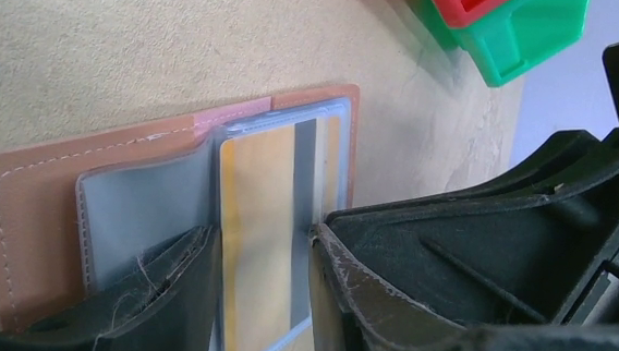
**Question:** Give a pixel on the gold credit card, and its distance along the optical axis in cm.
**Answer:** [257, 217], 16.6 centimetres

